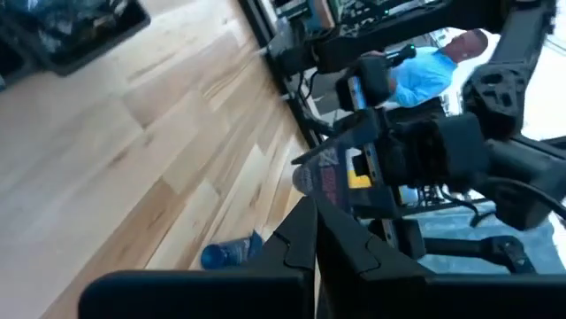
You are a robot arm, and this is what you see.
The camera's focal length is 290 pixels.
[request] Checking: how far is the spot at (318, 65) from my camera right now (cm)? Return JSON.
[reply] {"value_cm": 60.5}
[request] Can you tell how far the spot at (147, 98) is from the camera (cm)? Return JSON.
[reply] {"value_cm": 30.3}
[request] What's the depth of the spot at (514, 84) in this frame (cm)? Return JSON.
[reply] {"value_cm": 29.2}
